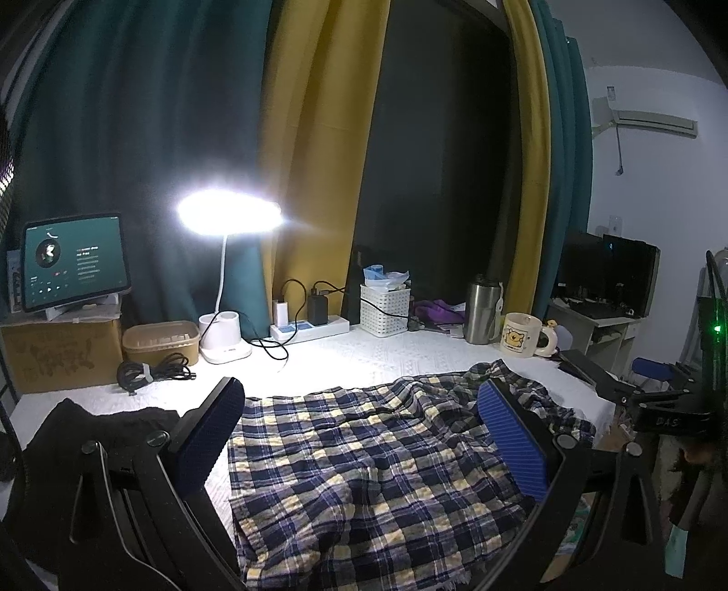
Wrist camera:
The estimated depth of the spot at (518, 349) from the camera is 23 inches.
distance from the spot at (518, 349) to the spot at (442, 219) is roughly 19 inches
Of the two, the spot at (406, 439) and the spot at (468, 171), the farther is the spot at (468, 171).
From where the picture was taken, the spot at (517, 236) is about 34 inches away.
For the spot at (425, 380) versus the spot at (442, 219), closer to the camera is the spot at (425, 380).
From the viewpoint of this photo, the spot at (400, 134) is 28 inches away.
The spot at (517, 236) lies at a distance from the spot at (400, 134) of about 21 inches.
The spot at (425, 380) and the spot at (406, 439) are 6 inches apart.
